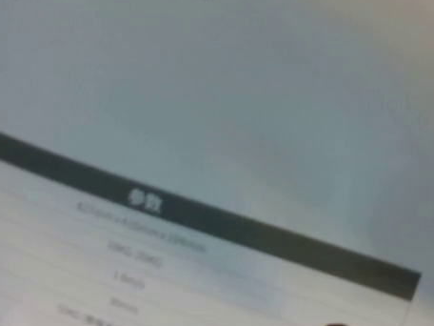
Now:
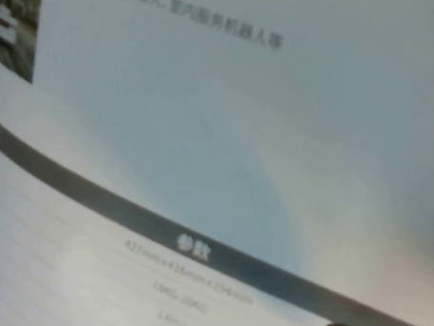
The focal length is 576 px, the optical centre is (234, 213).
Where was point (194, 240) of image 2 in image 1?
[146, 193]
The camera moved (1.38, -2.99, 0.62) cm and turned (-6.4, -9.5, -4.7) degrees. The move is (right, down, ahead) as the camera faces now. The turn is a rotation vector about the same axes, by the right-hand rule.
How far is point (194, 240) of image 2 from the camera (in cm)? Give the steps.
Match in image 1: (146, 193)
Lens distortion: small
Corrected for the turn = (146, 193) rotated by (6.4, 9.5, 4.7) degrees = (246, 125)
Disparity in y = 125 - 240 = -115 px
Pixels from centre = 125 - 213 = -88 px
Depth = (focal length * move down - pixels from centre * move ahead) / disparity = (576 * (-2.99) - (-88) * 0.62) / (-115) = (-1722.24 - (-54.56)) / (-115) = -1667.68 / (-115) = 14.5 cm
